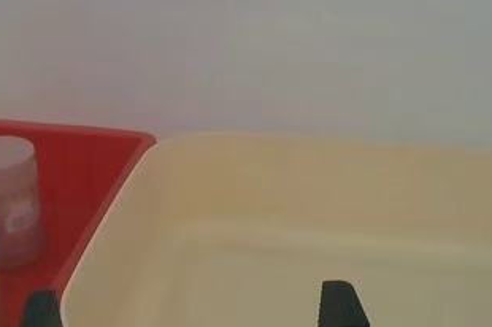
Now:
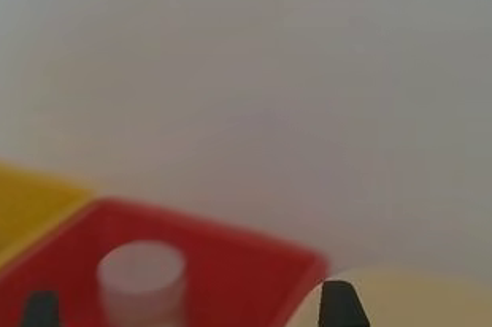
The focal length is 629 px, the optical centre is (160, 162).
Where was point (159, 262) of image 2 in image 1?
[15, 143]
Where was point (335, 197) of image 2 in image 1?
[154, 94]
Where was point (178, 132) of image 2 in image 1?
[9, 54]
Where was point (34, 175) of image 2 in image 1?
out of view
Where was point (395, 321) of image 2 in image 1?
[214, 176]
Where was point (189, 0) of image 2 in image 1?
out of view
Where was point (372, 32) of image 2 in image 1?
out of view
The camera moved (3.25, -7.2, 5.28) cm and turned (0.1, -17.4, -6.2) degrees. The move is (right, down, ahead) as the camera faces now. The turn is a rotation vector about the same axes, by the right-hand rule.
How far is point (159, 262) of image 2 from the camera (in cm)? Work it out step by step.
Match in image 1: (15, 143)
Lens distortion: small
Corrected for the turn = (15, 143) rotated by (-0.1, 17.4, 6.2) degrees = (211, 140)
Shift in y = 140 - 262 = -122 px
Pixels from centre = 140 - 162 = -22 px
Depth = (focal length · move down - pixels from centre · move ahead) / shift = (629 · (-7.2) - (-22) · 5.28) / (-122) = (-4528.8 - (-116.16)) / (-122) = -4412.64 / (-122) = 36.2 cm
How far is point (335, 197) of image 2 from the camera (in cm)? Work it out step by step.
Match in image 1: (154, 94)
Lens distortion: small
Corrected for the turn = (154, 94) rotated by (-0.1, 17.4, 6.2) degrees = (358, 102)
Shift in y = 102 - 197 = -95 px
Pixels from centre = 102 - 162 = -60 px
Depth = (focal length · move down - pixels from centre · move ahead) / shift = (629 · (-7.2) - (-60) · 5.28) / (-95) = (-4528.8 - (-316.8)) / (-95) = -4212 / (-95) = 44.3 cm
